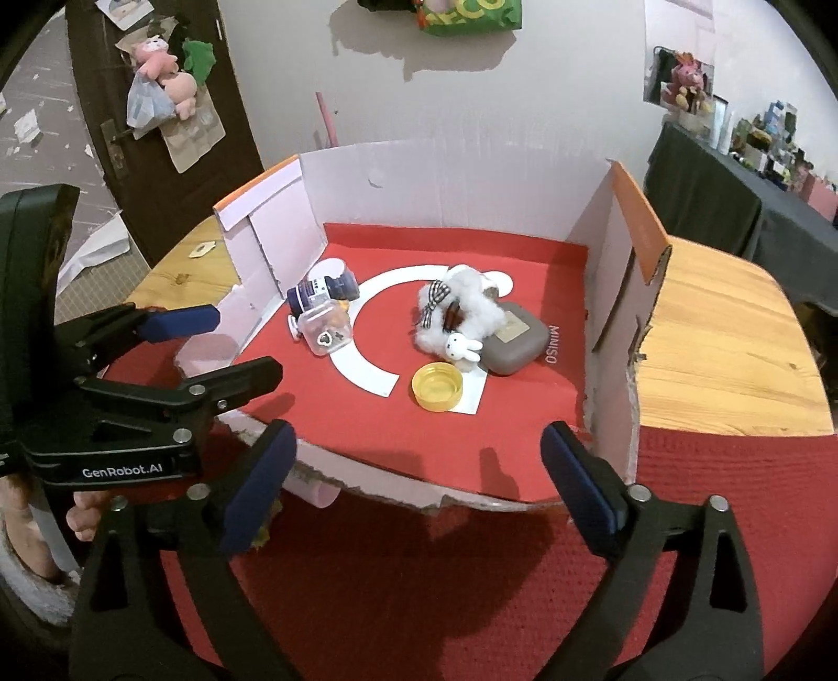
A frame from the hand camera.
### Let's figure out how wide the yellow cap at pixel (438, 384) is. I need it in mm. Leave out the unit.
30

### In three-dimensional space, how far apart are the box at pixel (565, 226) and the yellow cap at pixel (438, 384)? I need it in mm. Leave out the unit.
163

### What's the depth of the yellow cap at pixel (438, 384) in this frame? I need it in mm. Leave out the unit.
195

